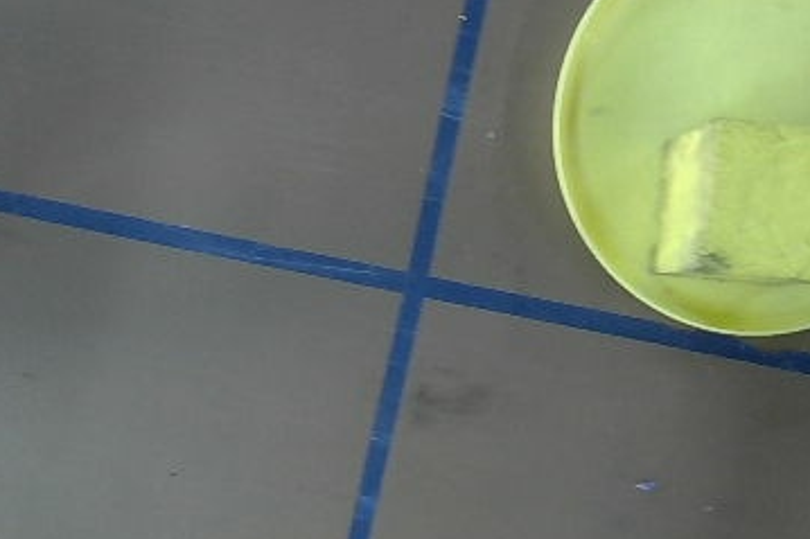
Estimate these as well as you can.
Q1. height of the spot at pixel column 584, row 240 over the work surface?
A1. 0.021m

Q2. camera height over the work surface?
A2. 0.489m

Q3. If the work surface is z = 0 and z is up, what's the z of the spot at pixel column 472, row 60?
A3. 0.000m

